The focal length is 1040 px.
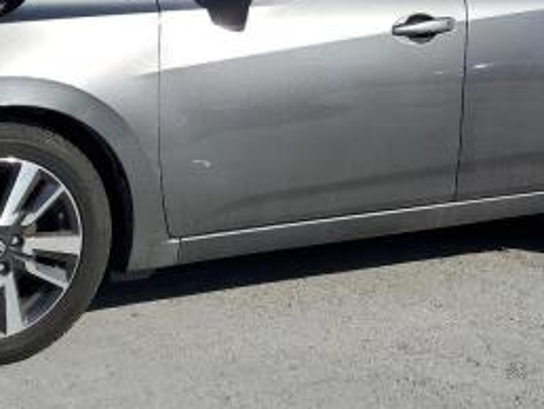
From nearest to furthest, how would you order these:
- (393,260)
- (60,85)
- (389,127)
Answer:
(60,85), (389,127), (393,260)

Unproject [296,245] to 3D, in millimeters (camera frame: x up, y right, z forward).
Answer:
(-142, 83, 3726)

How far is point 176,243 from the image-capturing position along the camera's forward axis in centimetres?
345

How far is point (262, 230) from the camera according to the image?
3603mm

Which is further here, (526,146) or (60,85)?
(526,146)

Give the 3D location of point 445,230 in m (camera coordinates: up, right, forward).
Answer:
(-0.12, 0.81, 5.01)

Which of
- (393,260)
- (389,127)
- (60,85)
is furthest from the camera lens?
(393,260)

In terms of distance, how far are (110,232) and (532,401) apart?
1368 millimetres

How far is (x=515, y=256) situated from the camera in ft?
15.4

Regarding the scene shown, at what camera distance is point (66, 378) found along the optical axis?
3.20 meters

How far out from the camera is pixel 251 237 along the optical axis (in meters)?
3.59

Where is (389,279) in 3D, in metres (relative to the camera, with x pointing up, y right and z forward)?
(-0.29, 0.46, 4.25)

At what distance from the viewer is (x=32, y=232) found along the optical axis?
315cm

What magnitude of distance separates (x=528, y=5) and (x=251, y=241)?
143 cm

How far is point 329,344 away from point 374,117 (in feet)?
2.60

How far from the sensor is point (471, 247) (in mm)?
4768

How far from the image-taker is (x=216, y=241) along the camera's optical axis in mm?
3529

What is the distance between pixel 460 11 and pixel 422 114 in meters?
0.42

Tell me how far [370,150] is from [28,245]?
4.11 feet

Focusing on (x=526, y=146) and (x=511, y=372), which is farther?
(x=526, y=146)

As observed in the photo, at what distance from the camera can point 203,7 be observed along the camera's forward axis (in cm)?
332

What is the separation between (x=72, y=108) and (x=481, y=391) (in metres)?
1.50
